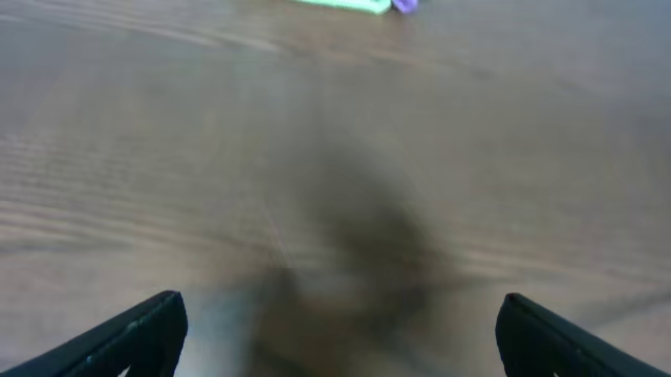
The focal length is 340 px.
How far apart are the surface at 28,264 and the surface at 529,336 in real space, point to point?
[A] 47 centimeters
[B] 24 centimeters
[B] 24 centimeters
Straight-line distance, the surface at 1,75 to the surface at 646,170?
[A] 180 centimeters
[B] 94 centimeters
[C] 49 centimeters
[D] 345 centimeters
[C] 49 centimeters
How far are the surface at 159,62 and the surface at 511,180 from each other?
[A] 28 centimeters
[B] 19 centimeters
[A] 28 centimeters
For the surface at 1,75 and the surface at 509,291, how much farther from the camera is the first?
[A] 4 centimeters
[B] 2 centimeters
[A] 4 centimeters
